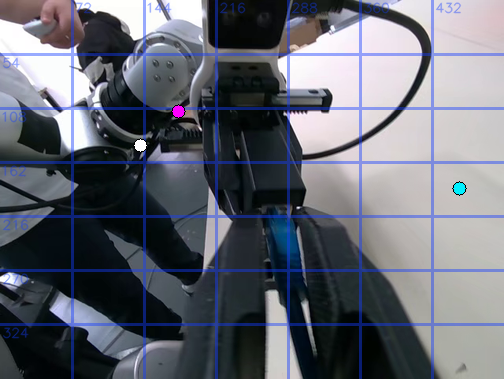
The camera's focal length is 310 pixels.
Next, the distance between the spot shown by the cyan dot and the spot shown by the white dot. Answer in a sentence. The real-world distance between the spot shown by the cyan dot and the spot shown by the white dot is approximately 28.8 centimeters.
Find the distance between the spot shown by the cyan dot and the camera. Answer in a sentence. Seen from the camera, the spot shown by the cyan dot lies at a depth of 25.4 centimeters.
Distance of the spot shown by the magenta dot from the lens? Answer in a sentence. The camera depth at the spot shown by the magenta dot is 28.8 centimeters.
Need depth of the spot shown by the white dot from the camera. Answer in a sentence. The spot shown by the white dot is at a depth of 30.5 centimeters.
